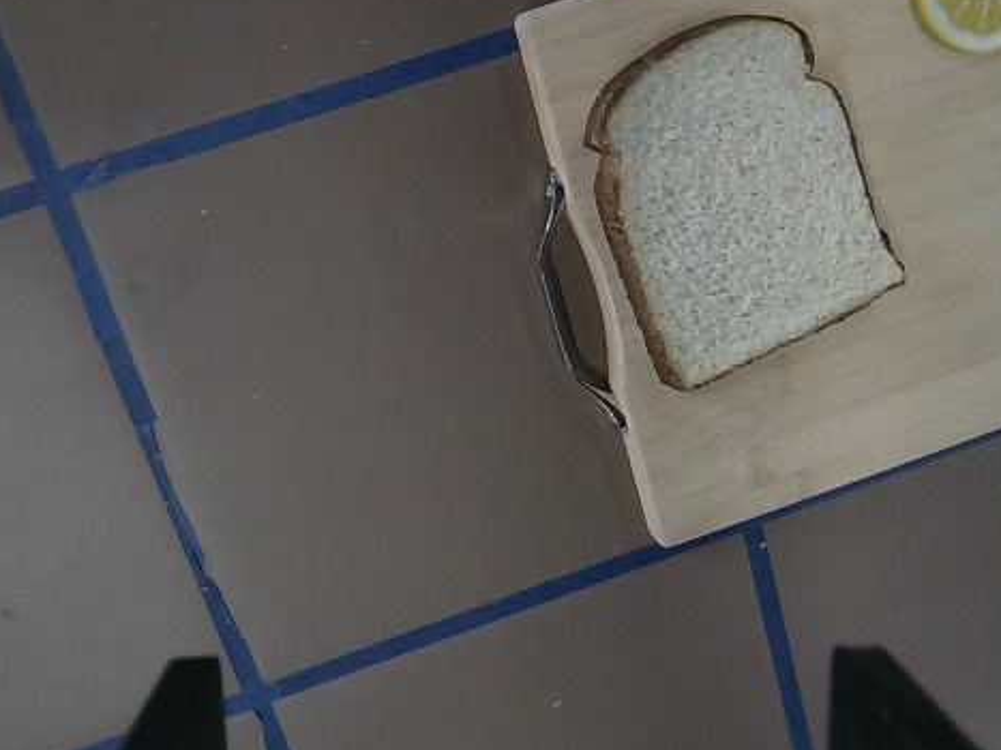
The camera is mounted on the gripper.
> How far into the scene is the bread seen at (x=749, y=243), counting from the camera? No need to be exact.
41 cm.
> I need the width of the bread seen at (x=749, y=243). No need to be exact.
10 cm.
